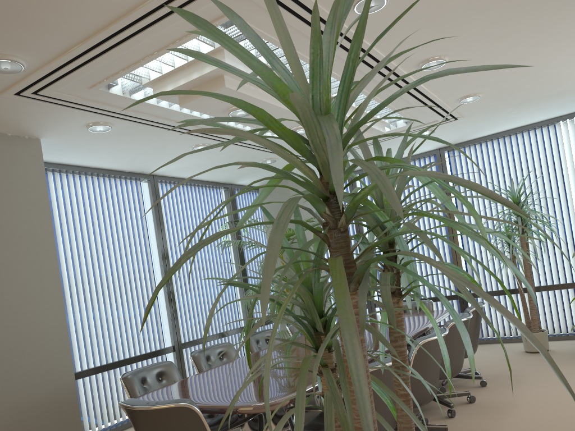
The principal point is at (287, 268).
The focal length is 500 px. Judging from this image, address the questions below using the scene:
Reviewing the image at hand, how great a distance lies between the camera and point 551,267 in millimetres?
6993

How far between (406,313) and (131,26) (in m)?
4.65

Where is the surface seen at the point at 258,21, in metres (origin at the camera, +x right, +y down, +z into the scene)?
(-0.18, -1.53, 3.06)

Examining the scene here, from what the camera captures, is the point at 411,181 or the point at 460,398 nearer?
the point at 460,398

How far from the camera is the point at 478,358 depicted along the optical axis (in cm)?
652

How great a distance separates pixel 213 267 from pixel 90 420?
2.86 metres

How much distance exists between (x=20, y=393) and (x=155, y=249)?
277cm

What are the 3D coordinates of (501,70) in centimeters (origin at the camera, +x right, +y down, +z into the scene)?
(199, -183, 459)

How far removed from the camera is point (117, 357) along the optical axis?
19.2 feet

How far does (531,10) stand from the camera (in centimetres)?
347

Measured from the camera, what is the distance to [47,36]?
9.41 feet

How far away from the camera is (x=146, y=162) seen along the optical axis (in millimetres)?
5876

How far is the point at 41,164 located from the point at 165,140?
123cm

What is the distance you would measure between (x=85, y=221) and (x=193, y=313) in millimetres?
2000

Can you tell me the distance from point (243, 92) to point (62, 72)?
4.07ft

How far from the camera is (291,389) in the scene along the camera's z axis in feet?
10.2

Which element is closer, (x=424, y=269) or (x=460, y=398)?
(x=460, y=398)

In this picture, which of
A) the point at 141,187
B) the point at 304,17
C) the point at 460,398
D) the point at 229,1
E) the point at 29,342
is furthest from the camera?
the point at 141,187

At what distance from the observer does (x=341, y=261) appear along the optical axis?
2.70 ft

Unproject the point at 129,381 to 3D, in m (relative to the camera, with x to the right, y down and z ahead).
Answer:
(-1.29, 0.92, 4.04)

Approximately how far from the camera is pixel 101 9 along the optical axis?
2.69m

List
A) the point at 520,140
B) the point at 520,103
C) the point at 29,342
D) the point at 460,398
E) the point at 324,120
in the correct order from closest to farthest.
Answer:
the point at 324,120 < the point at 29,342 < the point at 460,398 < the point at 520,103 < the point at 520,140

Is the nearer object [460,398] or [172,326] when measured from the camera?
[460,398]
